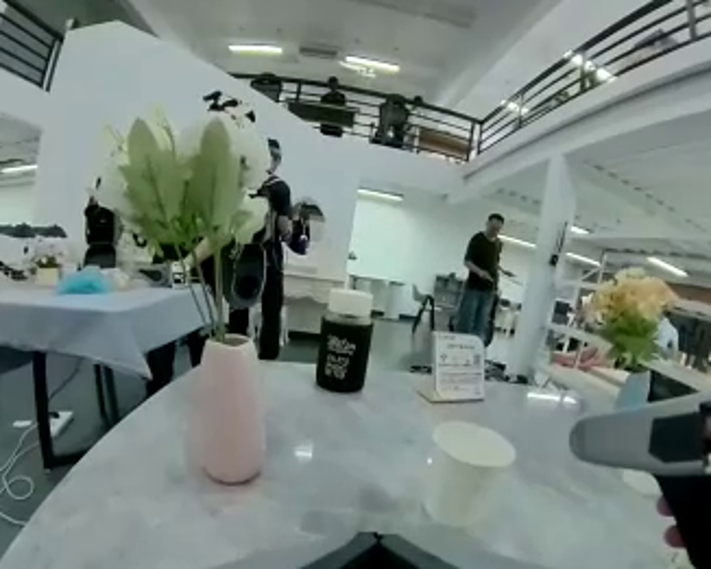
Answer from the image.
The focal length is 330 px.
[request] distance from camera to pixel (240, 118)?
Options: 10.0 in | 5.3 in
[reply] 10.0 in
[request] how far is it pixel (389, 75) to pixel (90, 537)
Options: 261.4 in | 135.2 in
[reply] 261.4 in
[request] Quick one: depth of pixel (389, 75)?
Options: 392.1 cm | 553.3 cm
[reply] 553.3 cm
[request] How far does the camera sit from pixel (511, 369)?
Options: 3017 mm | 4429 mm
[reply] 3017 mm
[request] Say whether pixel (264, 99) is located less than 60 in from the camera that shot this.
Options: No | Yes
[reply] No
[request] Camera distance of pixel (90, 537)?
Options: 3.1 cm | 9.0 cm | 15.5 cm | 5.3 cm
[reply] 15.5 cm
